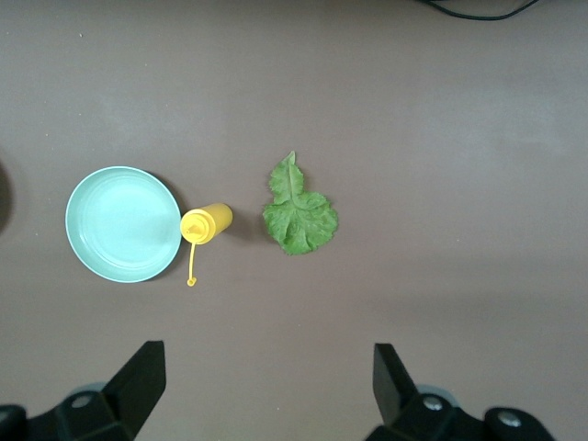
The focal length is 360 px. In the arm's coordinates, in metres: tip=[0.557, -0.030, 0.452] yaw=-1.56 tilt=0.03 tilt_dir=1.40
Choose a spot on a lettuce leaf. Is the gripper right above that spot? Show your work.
Lettuce leaf: pixel (300, 218)
Going straight down, the gripper lands at: (294, 228)
Gap right in the picture ≈ 0.010 m
Gap up in the picture ≈ 0.018 m
Picture right, in the arm's axes = (cos(yaw), sin(yaw)) = (cos(-1.56), sin(-1.56)) = (0.011, -1.000)
Picture up, in the arm's axes = (-sin(yaw), cos(yaw)) = (1.000, 0.011)
Move = gap right × picture right + gap up × picture up = 0.010 × (0.011, -1.000) + 0.018 × (1.000, 0.011) = (0.018, -0.010) m
Target = tip + move = (0.557, -0.030) + (0.018, -0.010) = (0.575, -0.040) m
Length of the move = √(0.018² + (-0.010)²) = 0.021 m
Lined up (within 0.02 m)? 0.021 ≥ 0.02, so no
